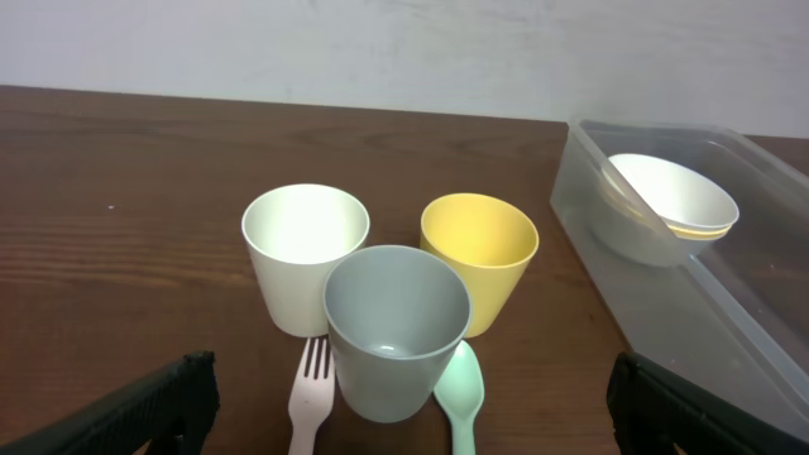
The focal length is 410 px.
Give the along-axis distance from the fingertip plane to the container at (709, 302). Use centimetres.
10.9
Give the along-axis distance from the fingertip plane to the fork. Use centimetres.
11.2
Could you work out how far sideways the hand has to go to line up with the fork, in centimetres? Use signs: + is right.
-5.8
What lateral offset separates the container at (709, 302) from the gripper's fingertips, in centimetres? Use signs: + is right.
16.4
